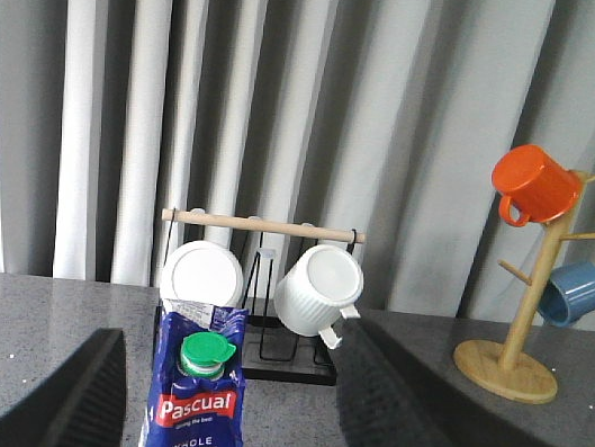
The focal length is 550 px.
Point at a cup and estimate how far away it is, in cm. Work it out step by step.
Position in the image: (543, 190)
Endpoints: (500, 191), (576, 174)
Size in the image = √((576 - 500)² + (191 - 174)²) = 78 px
Actual size ≈ 8.8 cm
Distance from the camera = focal length · actual size / size in the image = 550 · 8.8 / 78 = 62.1 cm
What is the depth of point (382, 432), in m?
0.09
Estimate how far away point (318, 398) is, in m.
0.64
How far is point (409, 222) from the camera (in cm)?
84.8
